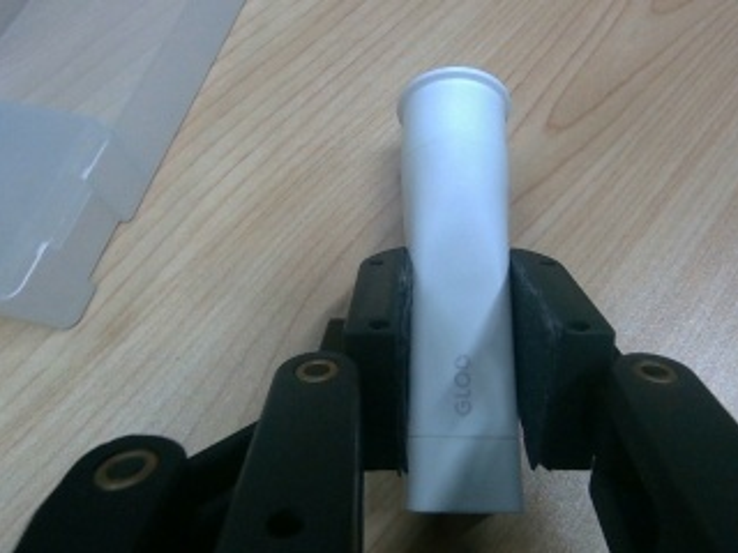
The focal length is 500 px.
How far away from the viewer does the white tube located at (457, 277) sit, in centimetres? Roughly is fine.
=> 9 cm
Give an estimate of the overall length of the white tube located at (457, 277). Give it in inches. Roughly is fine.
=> 3 in
